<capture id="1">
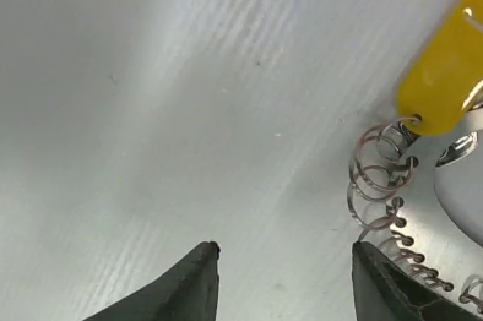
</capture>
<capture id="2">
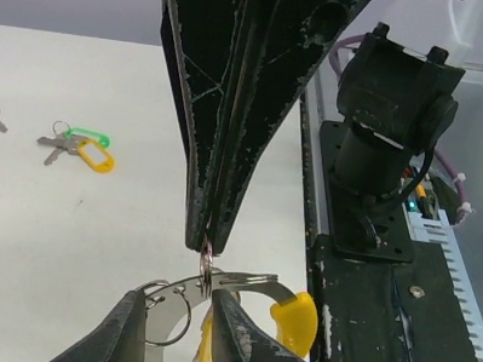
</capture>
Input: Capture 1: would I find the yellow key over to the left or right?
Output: right
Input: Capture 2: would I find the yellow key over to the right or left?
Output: left
